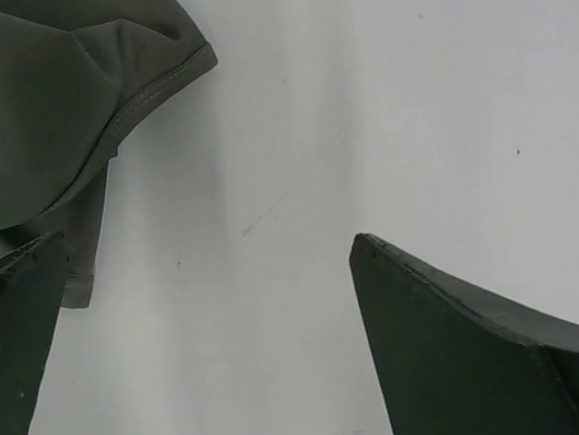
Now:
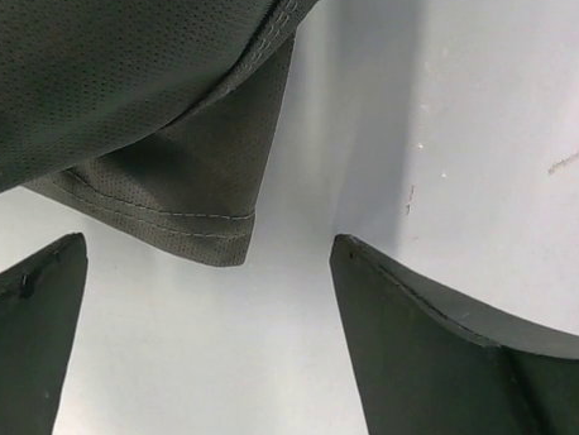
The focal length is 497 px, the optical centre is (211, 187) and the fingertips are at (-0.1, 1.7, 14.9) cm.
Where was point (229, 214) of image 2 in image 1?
[78, 273]
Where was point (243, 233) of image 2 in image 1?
[88, 285]
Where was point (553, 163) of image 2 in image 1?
[243, 230]
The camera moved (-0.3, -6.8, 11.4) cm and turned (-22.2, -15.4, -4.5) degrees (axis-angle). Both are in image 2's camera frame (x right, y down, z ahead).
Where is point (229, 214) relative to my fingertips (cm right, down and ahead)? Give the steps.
Same point in image 1: (78, 273)
Lens distortion: small
Without the rotation = (78, 273) rotated by (22.2, 15.4, 4.5) degrees = (217, 72)
Disparity in y = 72 - 214 = -142 px
Pixels from centre = 72 - 187 = -115 px
Depth = (focal length * move down - pixels from centre * move ahead) / disparity = (497 * (-6.8) - (-115) * 11.4) / (-142) = (-3379.6 - (-1311)) / (-142) = -2068.6 / (-142) = 14.6 cm
Right of the camera = (x - centre x) * depth / focal length = (229 - 211) * 14.6 / 497 = 0.5 cm
Down from the camera = (y - centre y) * depth / focal length = (214 - 187) * 14.6 / 497 = 0.8 cm
Offset = (right, down, depth) - fingertips = (0.5, 0.8, 14.6) - (-0.1, 1.7, 14.9) = (0.6, -0.9, -0.3) cm
Is that point where the fingertips would close? yes
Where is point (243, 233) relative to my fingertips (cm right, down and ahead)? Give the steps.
Same point in image 1: (88, 285)
Lens distortion: small
Without the rotation = (88, 285) rotated by (22.2, 15.4, 4.5) degrees = (226, 84)
Disparity in y = 84 - 233 = -149 px
Pixels from centre = 84 - 187 = -103 px
Depth = (focal length * move down - pixels from centre * move ahead) / disparity = (497 * (-6.8) - (-103) * 11.4) / (-149) = (-3379.6 - (-1174.2)) / (-149) = -2205.4 / (-149) = 14.8 cm
Right of the camera = (x - centre x) * depth / focal length = (243 - 211) * 14.8 / 497 = 1.0 cm
Down from the camera = (y - centre y) * depth / focal length = (233 - 187) * 14.8 / 497 = 1.4 cm
Offset = (right, down, depth) - fingertips = (1.0, 1.4, 14.8) - (-0.1, 1.7, 14.9) = (1.1, -0.3, -0.1) cm
Is that point where the fingertips would close? yes
